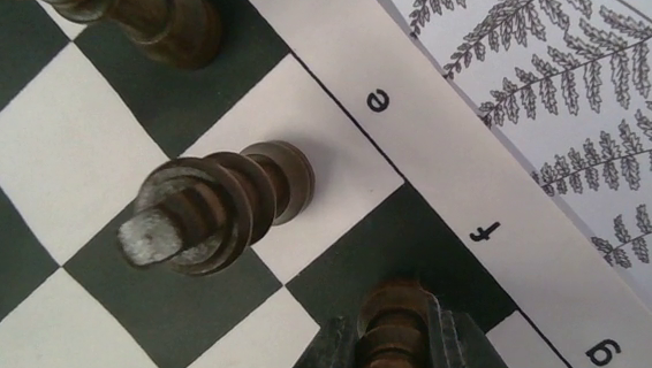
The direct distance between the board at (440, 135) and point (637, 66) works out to 44 mm.
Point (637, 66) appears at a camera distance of 95 mm.
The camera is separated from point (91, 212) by 122 mm.
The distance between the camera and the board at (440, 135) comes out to 104 mm.
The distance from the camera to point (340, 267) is 112 mm.
